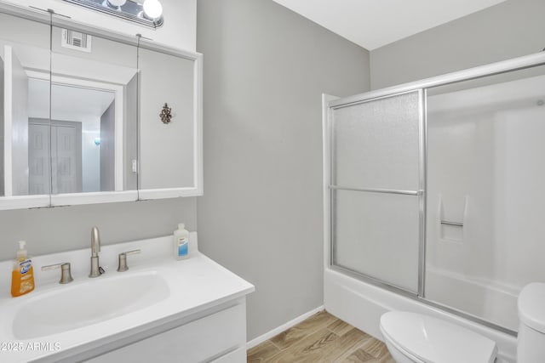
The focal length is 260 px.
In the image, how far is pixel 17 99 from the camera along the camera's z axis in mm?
965

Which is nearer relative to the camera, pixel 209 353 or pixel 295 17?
pixel 209 353

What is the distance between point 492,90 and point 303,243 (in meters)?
1.85

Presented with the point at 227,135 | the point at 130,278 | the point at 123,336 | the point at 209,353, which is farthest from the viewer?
the point at 227,135

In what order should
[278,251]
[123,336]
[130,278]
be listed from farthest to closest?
[278,251]
[130,278]
[123,336]

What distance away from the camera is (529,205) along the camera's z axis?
188 centimetres

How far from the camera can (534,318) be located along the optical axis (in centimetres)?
99

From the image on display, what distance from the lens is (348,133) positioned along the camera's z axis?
207 centimetres

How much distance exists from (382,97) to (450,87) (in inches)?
32.5

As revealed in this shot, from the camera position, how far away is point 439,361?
3.70ft

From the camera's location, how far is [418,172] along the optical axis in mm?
1671

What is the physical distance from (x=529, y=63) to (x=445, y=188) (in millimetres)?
1227

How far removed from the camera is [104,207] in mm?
1200

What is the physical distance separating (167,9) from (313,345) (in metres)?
2.18

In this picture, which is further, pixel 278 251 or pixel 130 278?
pixel 278 251

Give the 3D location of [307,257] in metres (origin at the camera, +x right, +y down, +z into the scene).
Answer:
(0.28, 0.61, 2.12)

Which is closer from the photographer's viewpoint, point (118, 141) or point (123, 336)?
point (123, 336)

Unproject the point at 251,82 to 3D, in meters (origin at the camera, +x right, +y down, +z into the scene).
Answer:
(-0.14, -0.66, 1.74)

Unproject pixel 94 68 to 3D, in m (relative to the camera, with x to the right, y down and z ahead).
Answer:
(-0.76, -0.48, 1.12)

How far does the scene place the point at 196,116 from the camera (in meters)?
1.38

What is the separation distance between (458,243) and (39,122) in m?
2.83

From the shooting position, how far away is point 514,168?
6.31 ft

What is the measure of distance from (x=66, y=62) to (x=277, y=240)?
1.51 meters
